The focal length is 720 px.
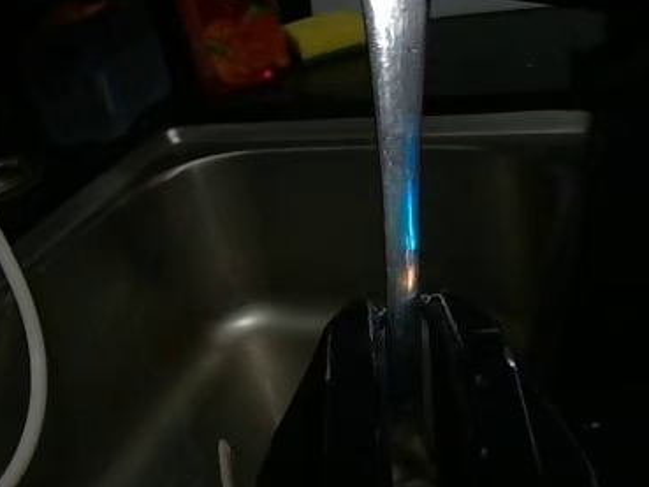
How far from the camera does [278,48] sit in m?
0.666

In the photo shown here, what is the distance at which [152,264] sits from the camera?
0.600 m

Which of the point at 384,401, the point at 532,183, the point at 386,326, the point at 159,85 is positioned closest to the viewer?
the point at 384,401

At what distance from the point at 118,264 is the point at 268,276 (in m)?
0.142

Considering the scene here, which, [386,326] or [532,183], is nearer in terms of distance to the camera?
[386,326]

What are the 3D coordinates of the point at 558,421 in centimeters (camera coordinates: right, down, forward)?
(2.5, 1.9, 7.7)

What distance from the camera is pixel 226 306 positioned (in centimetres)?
65.4

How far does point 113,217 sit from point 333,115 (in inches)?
7.84

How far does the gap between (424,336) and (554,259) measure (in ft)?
1.010

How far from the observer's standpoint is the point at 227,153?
61.9cm

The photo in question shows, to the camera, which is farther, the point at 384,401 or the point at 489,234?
the point at 489,234

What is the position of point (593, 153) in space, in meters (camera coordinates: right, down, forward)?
(0.171, -0.057, 0.446)

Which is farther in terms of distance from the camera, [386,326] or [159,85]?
[159,85]

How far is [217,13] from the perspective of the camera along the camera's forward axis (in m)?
0.620

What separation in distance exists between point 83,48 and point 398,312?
21.53 inches

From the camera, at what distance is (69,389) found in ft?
1.688

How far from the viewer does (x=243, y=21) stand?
63.3 cm

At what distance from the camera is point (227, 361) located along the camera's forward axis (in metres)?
0.643

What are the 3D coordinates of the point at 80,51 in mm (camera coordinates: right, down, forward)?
(-201, -157, 579)

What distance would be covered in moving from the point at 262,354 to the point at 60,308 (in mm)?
200

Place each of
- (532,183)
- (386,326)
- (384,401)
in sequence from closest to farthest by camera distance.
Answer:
1. (384,401)
2. (386,326)
3. (532,183)

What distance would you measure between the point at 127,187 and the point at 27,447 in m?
0.226

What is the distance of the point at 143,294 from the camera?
1.937 ft
